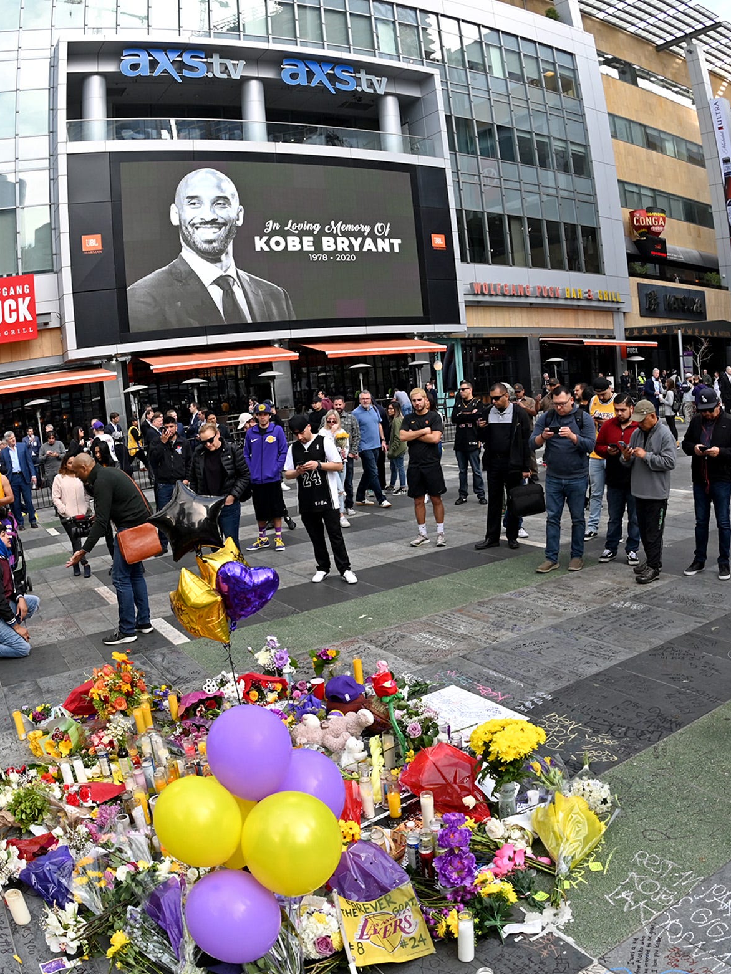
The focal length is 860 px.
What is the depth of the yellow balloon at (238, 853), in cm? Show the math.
Opposite edges: (244, 799), (235, 868)
Physical size ≈ 30.5 cm
Apparent size = √((244 - 235)² + (868 - 799)²) = 70 px
Distance from the camera = focal length × physical size / apparent size = 860 × 30.5 / 70 = 374.7 cm
